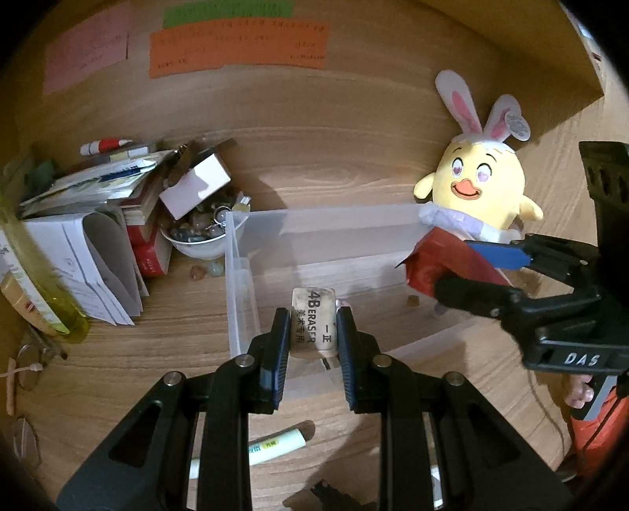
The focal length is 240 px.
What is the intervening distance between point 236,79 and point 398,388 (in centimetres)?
30.3

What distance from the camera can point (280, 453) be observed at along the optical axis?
0.421 ft

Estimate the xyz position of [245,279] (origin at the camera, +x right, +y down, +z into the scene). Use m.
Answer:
(-0.069, 0.026, 0.236)

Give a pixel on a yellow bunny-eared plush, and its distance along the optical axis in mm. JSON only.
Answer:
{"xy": [480, 185], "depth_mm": 260}

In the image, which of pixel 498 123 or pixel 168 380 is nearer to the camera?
pixel 168 380

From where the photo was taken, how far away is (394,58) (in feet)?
0.75

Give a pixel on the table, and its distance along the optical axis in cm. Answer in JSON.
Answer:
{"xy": [157, 354], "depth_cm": 17.9}

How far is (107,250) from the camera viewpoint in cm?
14.9

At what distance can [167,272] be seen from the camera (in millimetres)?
252

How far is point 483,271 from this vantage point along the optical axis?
0.438 feet

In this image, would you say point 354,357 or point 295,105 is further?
point 295,105

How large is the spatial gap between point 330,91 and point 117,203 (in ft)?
0.88

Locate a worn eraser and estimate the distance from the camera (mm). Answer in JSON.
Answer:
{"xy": [313, 323], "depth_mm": 120}

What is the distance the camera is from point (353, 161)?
1.079 feet

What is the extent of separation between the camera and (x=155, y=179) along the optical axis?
0.650 feet

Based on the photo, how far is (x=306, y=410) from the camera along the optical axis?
0.541 ft

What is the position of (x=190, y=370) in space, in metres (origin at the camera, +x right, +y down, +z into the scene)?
(-0.110, 0.103, 0.175)

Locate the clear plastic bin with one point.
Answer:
(236, 283)

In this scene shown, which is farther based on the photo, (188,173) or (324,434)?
(188,173)

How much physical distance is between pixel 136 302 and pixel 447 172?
1.428ft

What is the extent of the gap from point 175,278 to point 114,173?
142 mm
